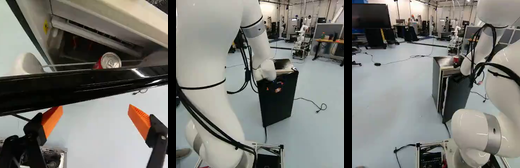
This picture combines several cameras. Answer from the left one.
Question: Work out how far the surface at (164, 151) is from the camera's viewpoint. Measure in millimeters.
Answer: 73 mm

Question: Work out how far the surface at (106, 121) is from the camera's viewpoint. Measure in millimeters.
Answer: 918 mm

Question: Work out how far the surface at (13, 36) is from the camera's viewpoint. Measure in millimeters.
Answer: 882 mm

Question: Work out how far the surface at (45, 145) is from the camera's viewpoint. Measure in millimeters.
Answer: 787 mm

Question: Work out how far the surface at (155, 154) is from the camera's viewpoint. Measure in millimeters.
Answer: 72 mm

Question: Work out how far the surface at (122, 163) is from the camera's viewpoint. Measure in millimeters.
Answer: 863 mm

